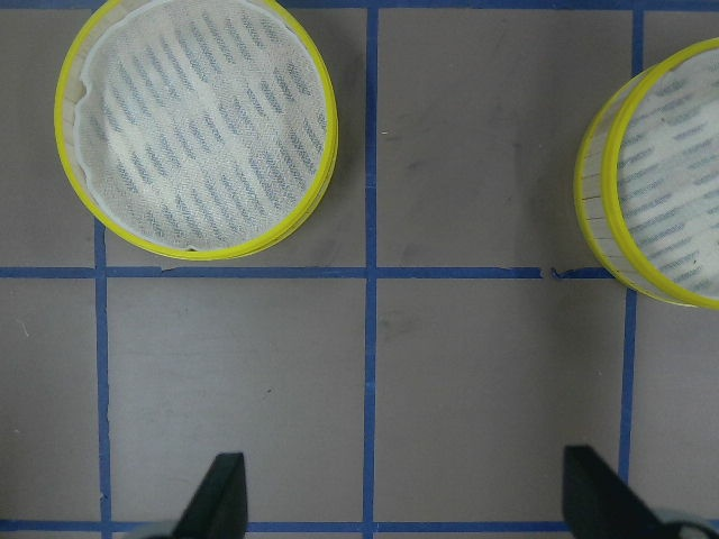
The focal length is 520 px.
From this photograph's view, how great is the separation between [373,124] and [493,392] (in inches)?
10.49

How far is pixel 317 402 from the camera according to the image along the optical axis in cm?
47.6

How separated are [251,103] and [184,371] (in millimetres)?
245

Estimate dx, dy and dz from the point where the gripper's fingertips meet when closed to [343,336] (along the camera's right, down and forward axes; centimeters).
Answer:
(-3.2, 0.4, 31.3)

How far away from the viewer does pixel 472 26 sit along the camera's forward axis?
455 mm

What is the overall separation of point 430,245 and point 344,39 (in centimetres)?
19.6

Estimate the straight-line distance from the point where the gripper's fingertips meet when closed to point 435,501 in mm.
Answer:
364

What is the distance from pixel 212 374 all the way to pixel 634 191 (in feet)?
1.323

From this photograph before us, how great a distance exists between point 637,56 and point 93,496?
637 millimetres

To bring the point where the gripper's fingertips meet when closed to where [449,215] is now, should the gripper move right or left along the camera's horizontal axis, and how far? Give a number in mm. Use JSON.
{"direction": "right", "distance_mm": 64}

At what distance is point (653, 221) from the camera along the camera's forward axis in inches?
17.40

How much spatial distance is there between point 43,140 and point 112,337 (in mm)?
185

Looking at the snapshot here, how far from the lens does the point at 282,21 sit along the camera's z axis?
40.2 cm

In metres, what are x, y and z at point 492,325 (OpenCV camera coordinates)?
(0.115, 0.054, 0.473)

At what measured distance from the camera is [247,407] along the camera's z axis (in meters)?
0.476

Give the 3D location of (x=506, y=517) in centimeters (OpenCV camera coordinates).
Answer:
(13.1, 23.5, 48.4)

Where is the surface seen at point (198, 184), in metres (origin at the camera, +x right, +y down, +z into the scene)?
(-0.142, -0.069, 0.438)

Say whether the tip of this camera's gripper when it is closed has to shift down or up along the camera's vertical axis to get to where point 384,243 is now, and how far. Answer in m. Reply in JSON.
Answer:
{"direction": "up", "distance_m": 0.081}

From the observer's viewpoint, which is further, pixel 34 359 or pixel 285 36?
pixel 34 359

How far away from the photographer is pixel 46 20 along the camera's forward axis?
1.480 ft

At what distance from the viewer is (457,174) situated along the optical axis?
1.522 ft

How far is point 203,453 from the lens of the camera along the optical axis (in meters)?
0.478

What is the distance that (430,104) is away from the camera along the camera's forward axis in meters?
0.459

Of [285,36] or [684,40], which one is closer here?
[285,36]

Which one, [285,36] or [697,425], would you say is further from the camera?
[697,425]
